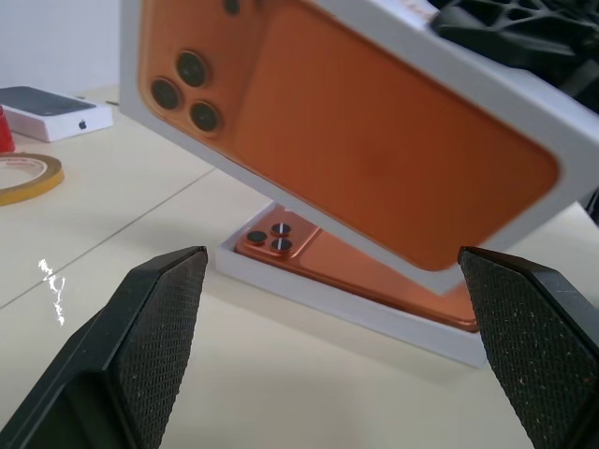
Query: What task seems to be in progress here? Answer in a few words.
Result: Opening or closing a phone box
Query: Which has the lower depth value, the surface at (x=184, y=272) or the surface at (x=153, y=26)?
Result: surface at (x=184, y=272)
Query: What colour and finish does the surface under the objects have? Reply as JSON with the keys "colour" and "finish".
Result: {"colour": "cream", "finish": "glossy"}
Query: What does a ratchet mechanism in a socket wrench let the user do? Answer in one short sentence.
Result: It lets the user turn a fastener with back-and-forth strokes without lifting the wrench off it.
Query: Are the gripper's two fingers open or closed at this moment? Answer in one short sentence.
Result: The gripper is open, with a wide gap between its fingers.
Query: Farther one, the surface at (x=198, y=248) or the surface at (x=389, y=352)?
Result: surface at (x=389, y=352)
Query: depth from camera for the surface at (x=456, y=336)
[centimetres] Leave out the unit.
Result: 19.2
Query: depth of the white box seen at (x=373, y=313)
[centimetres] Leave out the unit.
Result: 20.6
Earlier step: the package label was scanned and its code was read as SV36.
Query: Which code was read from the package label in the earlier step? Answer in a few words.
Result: The code SV36
